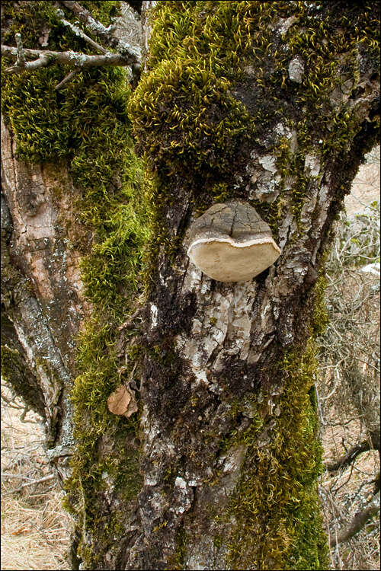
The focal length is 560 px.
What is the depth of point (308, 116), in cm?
74.5
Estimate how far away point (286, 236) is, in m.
0.78
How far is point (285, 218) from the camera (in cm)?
77.6
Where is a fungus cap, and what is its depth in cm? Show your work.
Position in the image: (232, 243)
Endpoints: (188, 234), (280, 253)
Size in the image = √((280 - 188)² + (253 - 234)²) = 94 px
Real size ≈ 12.0 cm
Distance from the camera = focal length · real size / size in the image = 560 · 12.0 / 94 = 71.5 cm
